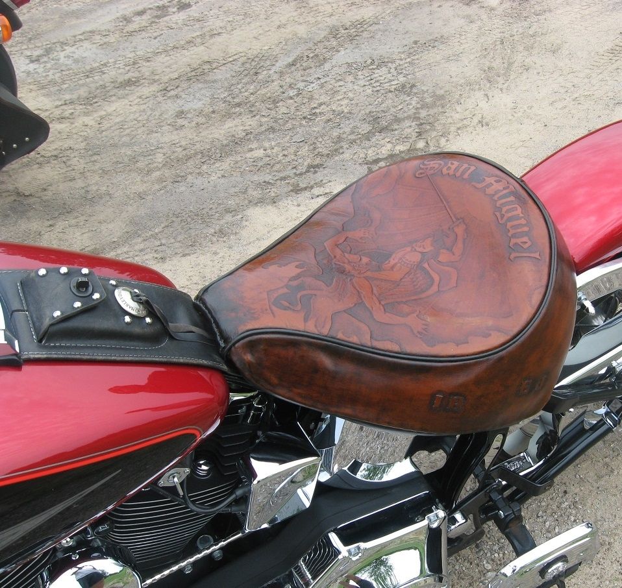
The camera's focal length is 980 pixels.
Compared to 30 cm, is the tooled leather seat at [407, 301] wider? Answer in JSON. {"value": true}
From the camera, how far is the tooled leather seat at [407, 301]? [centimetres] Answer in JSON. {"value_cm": 104.7}
